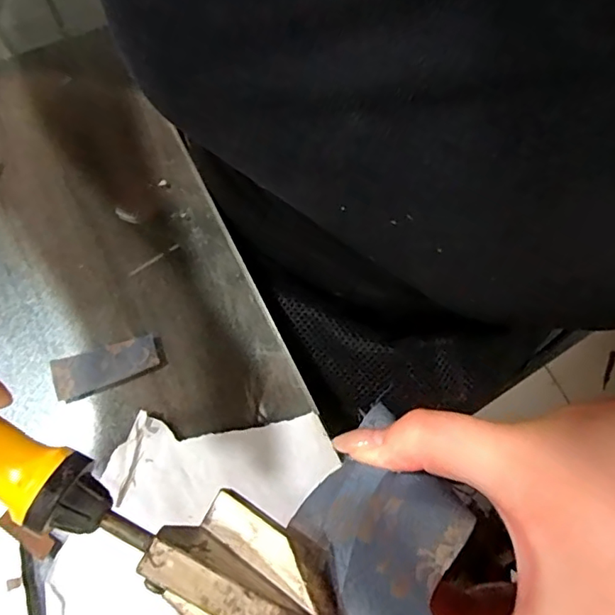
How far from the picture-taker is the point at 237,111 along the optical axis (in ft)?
0.722

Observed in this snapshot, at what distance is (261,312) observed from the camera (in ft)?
1.083

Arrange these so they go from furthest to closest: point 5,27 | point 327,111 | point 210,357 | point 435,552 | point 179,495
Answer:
point 5,27, point 210,357, point 179,495, point 327,111, point 435,552

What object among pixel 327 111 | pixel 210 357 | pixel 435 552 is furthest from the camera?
pixel 210 357

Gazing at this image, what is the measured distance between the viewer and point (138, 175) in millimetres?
364

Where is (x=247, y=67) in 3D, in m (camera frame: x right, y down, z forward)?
(-0.023, -0.093, 0.206)

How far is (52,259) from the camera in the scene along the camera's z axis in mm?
340

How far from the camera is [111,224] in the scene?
352mm

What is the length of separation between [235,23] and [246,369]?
0.187 meters

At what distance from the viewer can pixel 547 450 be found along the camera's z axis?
0.172 m

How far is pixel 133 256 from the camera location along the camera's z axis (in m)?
0.342

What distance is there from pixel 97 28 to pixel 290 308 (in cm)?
25.4

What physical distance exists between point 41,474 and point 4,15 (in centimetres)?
41.4

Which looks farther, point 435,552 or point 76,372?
point 76,372

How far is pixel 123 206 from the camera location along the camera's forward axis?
355 millimetres

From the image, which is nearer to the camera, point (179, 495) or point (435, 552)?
point (435, 552)

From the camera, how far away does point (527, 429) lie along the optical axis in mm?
178

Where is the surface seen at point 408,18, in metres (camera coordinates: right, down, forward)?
(0.033, -0.094, 0.172)

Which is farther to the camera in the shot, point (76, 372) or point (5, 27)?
point (5, 27)

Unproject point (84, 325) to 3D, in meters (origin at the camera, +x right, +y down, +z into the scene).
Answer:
(-0.134, 0.011, 0.326)

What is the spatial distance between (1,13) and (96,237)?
8.30 inches

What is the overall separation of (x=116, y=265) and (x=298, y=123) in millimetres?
179

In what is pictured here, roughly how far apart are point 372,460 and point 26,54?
393 millimetres
